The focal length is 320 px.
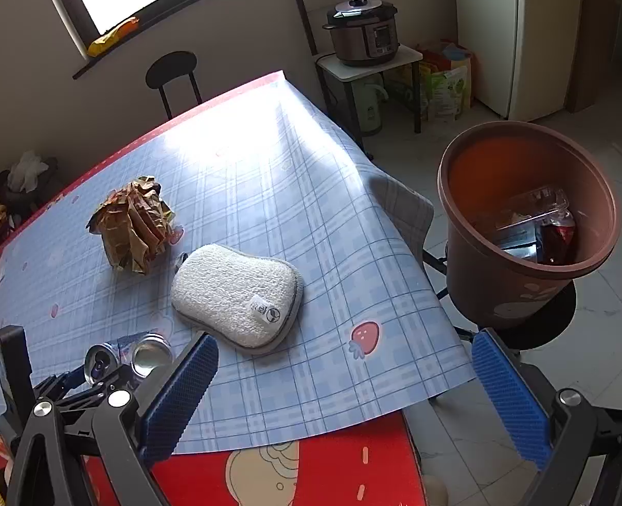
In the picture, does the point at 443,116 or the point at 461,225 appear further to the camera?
the point at 443,116

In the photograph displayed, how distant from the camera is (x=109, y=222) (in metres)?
0.35

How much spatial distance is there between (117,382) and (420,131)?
1556 millimetres

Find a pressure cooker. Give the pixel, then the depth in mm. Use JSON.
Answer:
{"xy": [363, 32], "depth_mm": 958}

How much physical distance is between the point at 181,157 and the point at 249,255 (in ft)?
0.96

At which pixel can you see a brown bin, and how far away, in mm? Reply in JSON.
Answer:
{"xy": [494, 285], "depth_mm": 348}

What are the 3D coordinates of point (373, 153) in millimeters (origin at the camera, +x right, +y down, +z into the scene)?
(289, -467, 1426)

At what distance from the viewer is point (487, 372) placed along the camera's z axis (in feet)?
0.30

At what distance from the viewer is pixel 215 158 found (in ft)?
1.53

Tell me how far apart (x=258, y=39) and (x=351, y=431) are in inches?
58.73

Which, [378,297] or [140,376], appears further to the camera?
[140,376]

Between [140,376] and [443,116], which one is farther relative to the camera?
[443,116]

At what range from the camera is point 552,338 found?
436 millimetres

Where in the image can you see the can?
(128,356)

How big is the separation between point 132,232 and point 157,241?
1.35 inches

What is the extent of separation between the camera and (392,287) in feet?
0.77

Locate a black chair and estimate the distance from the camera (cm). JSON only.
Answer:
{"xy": [172, 74], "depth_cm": 102.1}

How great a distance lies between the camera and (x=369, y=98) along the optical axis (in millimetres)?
1341

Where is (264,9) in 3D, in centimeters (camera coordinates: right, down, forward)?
(-23.6, -105.9, 108.0)

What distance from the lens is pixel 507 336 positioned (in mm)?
471

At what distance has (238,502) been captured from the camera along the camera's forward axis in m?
0.20
